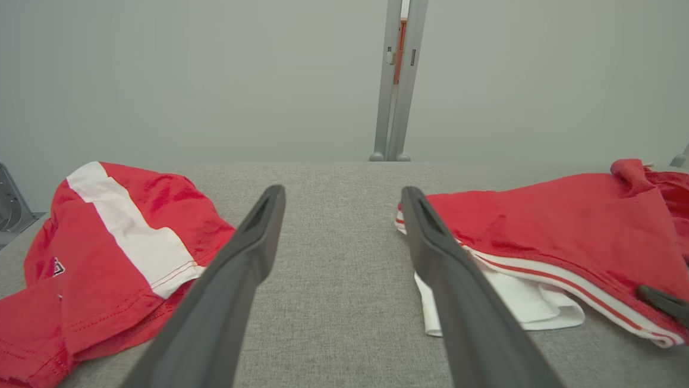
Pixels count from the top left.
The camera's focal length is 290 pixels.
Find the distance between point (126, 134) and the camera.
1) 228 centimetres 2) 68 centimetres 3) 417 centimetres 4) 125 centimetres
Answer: 2
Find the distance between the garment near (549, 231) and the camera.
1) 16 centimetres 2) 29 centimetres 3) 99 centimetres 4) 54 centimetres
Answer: 2
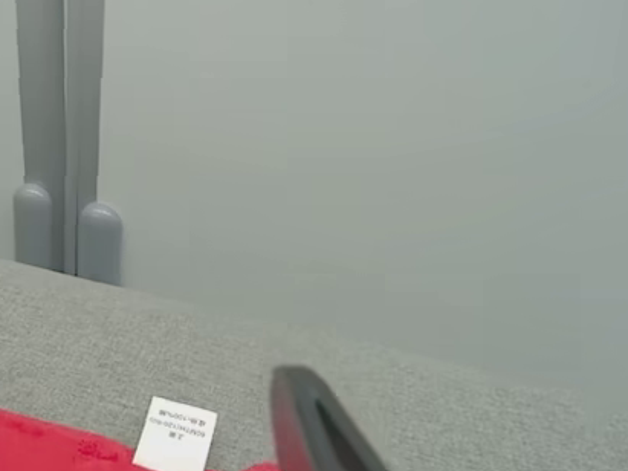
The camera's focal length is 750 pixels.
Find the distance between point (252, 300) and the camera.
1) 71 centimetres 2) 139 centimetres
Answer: 1
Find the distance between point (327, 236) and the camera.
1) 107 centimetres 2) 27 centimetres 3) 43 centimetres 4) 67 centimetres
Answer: 4
